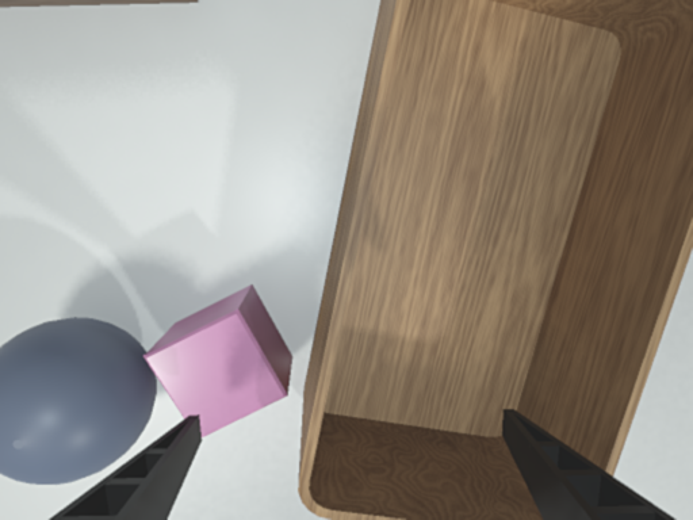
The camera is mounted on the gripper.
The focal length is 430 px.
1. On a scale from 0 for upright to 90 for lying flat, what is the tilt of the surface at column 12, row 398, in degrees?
64
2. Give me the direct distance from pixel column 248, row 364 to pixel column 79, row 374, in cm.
5.2
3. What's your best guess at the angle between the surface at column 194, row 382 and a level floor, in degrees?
0
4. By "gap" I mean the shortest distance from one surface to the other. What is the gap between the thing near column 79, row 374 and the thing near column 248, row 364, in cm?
0.6
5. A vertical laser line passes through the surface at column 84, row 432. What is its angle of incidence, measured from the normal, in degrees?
36
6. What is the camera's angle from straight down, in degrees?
12
